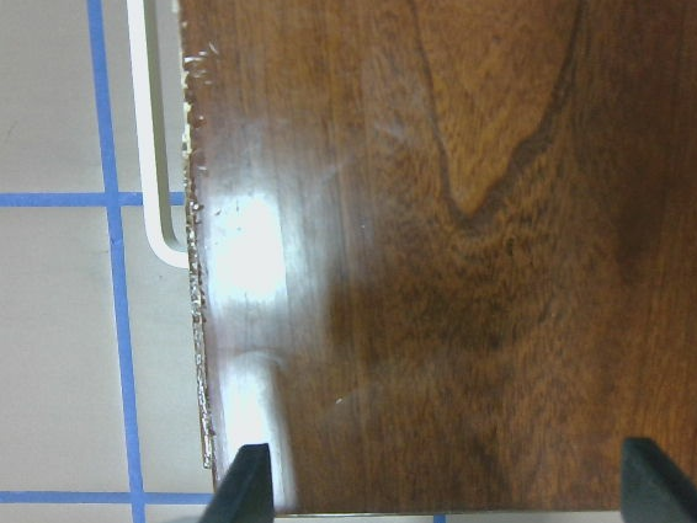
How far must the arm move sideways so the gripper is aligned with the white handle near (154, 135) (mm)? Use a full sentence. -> Seen from the wrist camera, the white handle near (154, 135) is offset from the fingertips by 125 mm left.
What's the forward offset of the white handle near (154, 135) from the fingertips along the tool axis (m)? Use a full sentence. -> Looking down the gripper's axis, the fingertips are behind the white handle near (154, 135) by 0.113 m.
